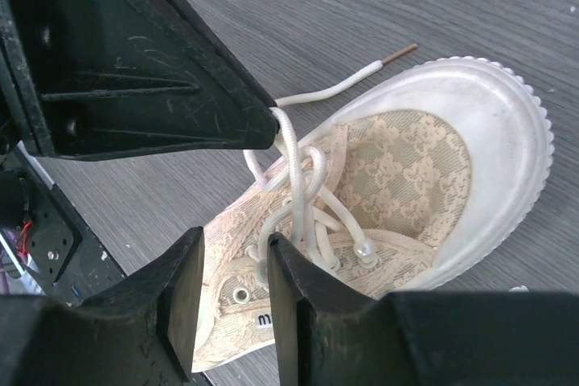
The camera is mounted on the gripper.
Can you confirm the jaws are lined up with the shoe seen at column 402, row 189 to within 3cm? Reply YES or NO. NO
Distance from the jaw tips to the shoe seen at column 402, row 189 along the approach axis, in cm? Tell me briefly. 2.3cm along the approach axis.
